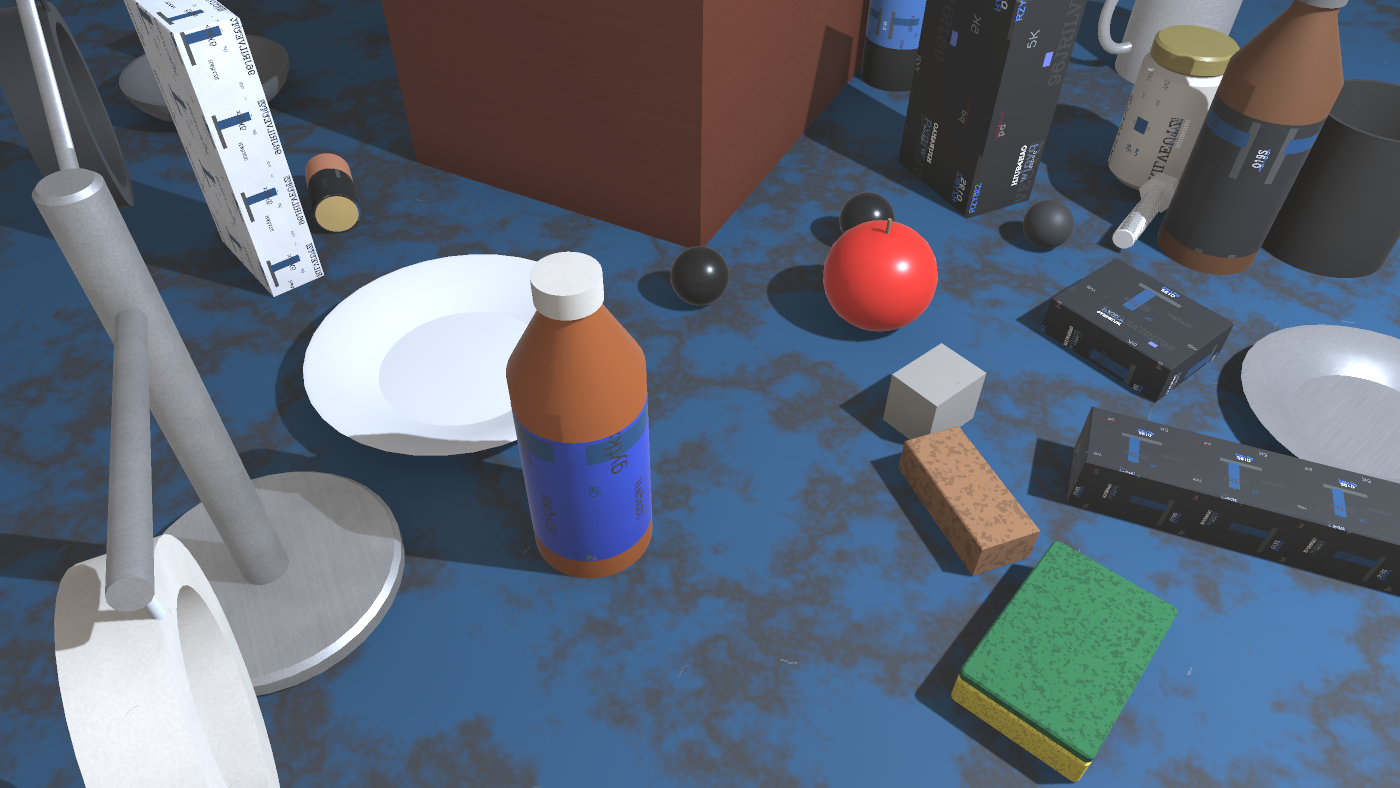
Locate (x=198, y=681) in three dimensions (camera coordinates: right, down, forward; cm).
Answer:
(-16.8, 9.7, 32.2)

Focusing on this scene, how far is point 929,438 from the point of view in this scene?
53.5cm

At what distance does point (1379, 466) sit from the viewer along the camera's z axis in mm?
550

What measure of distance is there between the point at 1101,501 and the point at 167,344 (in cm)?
45.8

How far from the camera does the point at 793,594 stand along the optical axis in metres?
0.489

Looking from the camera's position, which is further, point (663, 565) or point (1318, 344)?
point (1318, 344)

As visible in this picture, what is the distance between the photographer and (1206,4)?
825 millimetres

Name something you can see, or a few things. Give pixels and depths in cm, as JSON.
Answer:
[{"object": "plate", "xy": [424, 356], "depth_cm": 60.9}, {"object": "battery", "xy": [332, 193], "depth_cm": 68.9}]

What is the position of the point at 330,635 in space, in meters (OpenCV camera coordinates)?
(-0.175, 0.114, 0.454)

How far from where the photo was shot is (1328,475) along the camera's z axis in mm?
502

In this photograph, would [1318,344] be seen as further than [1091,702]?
Yes

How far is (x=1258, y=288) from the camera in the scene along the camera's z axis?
0.675 meters

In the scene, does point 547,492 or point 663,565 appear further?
point 663,565

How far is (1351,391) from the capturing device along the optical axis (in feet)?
1.951

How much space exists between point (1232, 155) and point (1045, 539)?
1.012 ft

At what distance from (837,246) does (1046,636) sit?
276 millimetres

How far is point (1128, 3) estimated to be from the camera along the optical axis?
1.027 m

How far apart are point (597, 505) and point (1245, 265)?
20.30 inches
